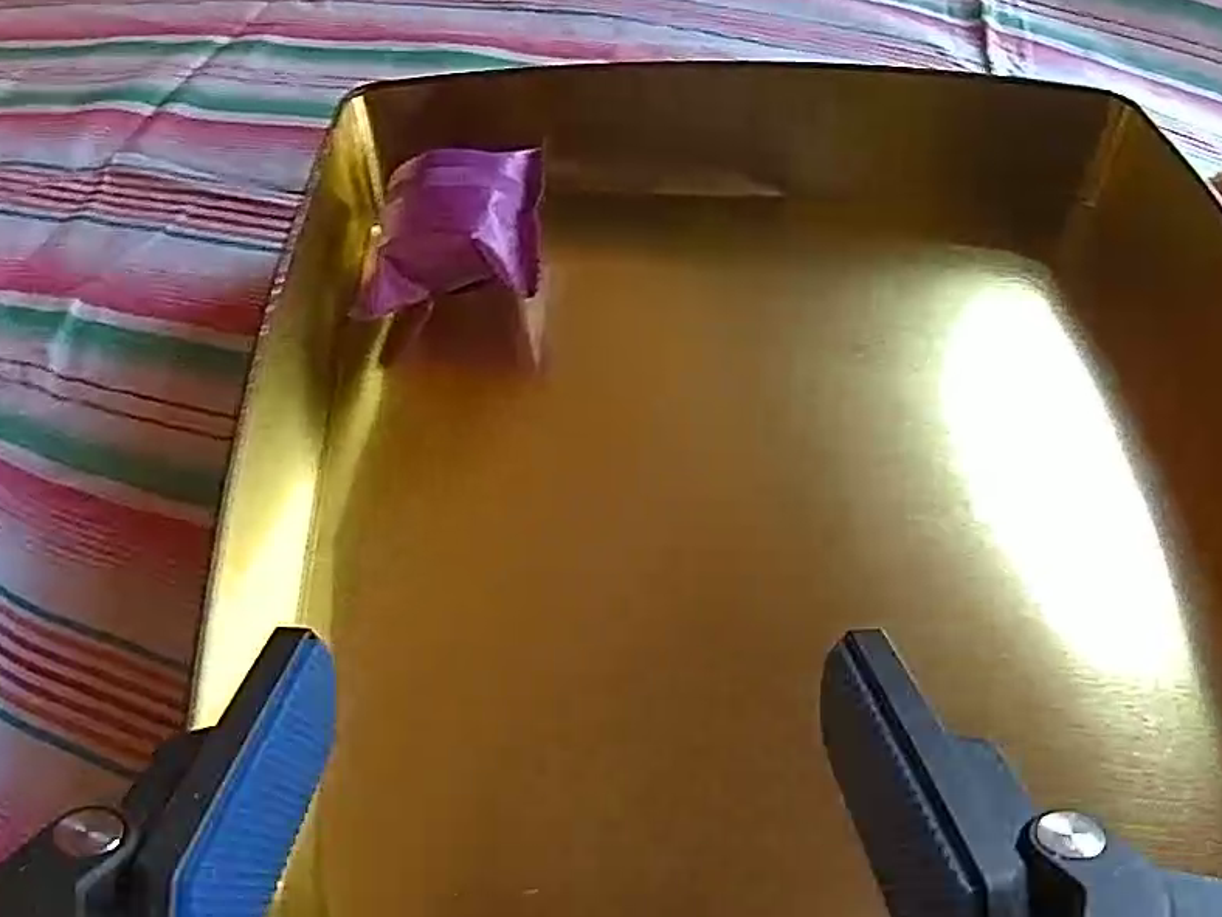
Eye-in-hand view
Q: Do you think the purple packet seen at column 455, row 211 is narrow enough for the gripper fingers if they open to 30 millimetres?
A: nope
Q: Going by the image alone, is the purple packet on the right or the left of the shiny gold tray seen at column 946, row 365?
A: left
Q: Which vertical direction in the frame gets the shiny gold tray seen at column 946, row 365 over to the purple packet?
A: up
